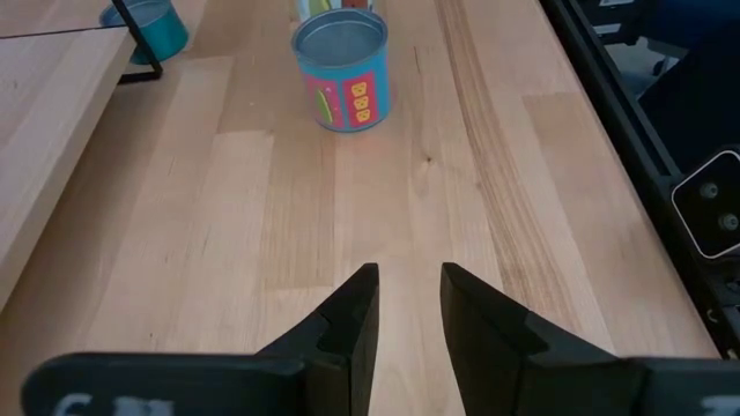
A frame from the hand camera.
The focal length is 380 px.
(1) Gripper frame: the can at (340, 39)'s up/down offset from the tool axis?
Solution: Up by 7.9 cm.
(2) From the wrist camera view, is the can at (340, 39) on the gripper's left side?
Solution: Yes.
(3) Is the gripper going to be short of the can at (340, 39) even after moving 10 cm in the direction it points?
Solution: Yes.
